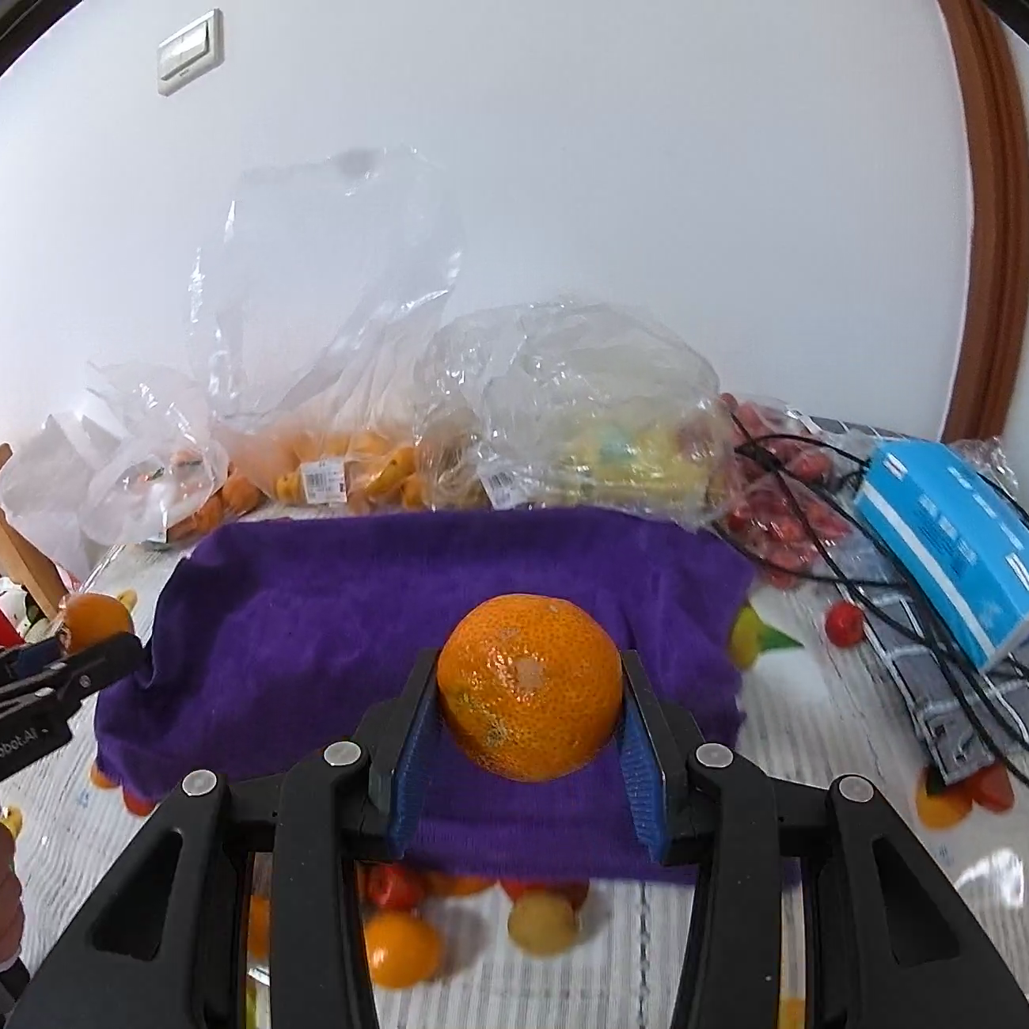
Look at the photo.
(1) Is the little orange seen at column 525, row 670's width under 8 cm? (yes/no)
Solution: Yes.
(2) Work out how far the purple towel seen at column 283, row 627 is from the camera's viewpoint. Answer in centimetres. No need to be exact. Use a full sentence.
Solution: Relative to the camera, the purple towel seen at column 283, row 627 sits at a depth of 29 cm.
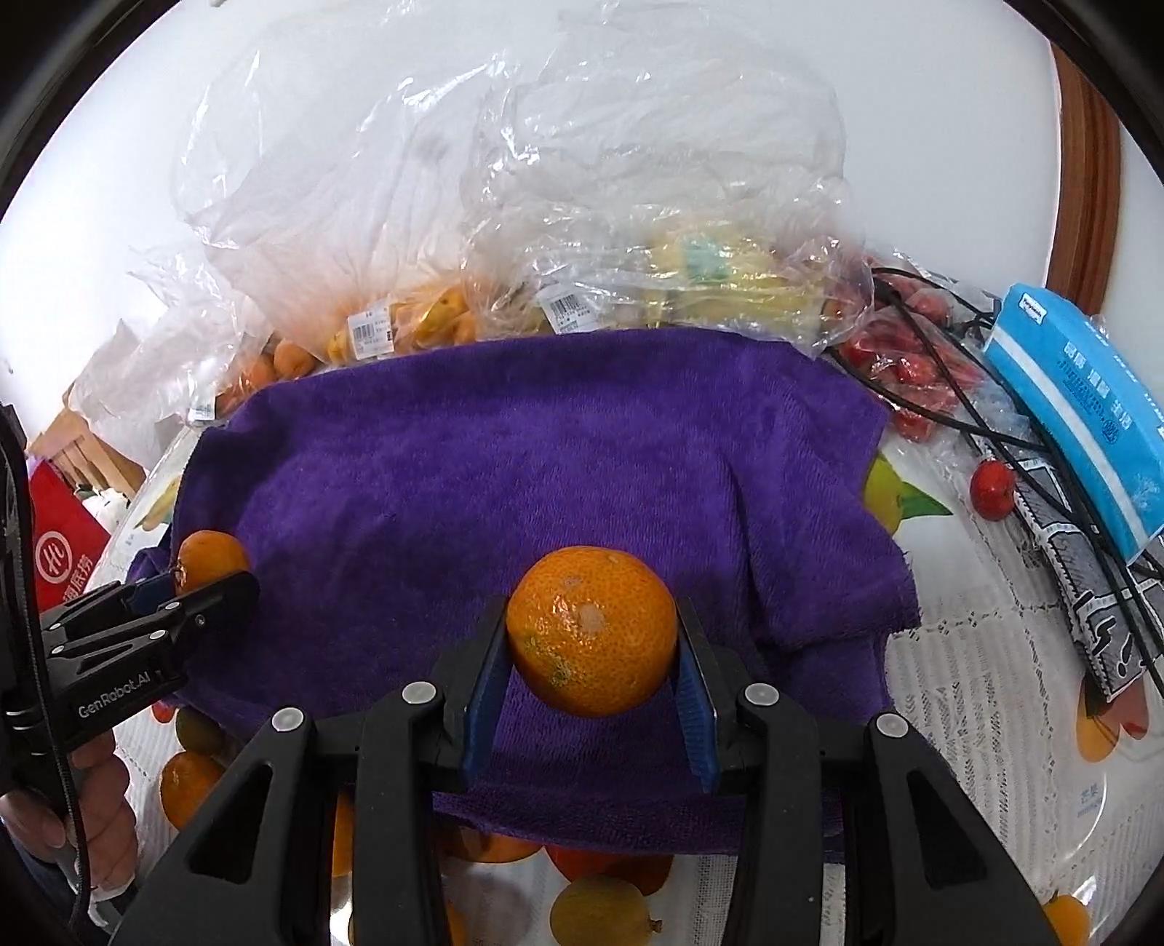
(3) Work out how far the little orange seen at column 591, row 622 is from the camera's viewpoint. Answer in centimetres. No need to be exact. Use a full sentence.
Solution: Relative to the camera, the little orange seen at column 591, row 622 sits at a depth of 10 cm.
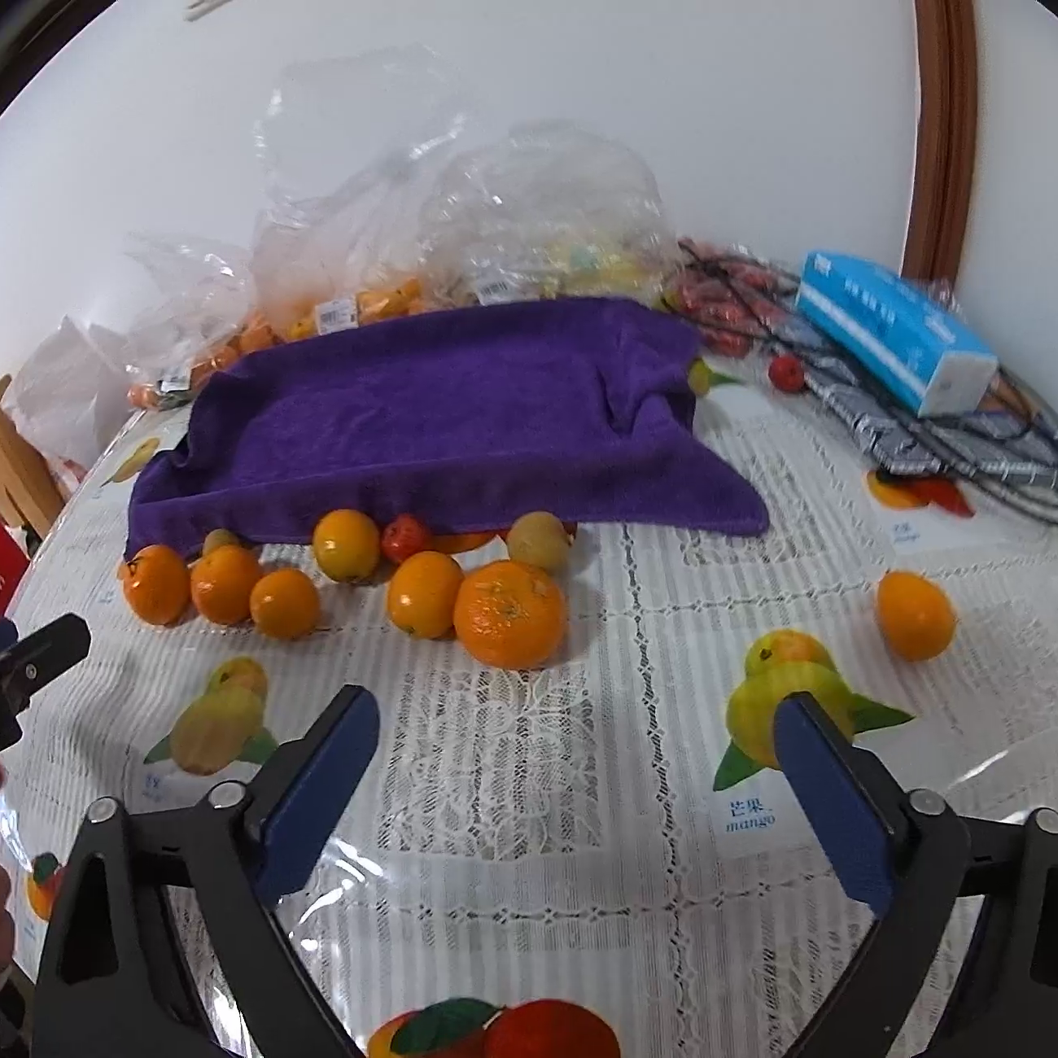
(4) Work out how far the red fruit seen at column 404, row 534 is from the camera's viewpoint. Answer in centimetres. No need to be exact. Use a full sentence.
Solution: Relative to the camera, the red fruit seen at column 404, row 534 sits at a depth of 22 cm.
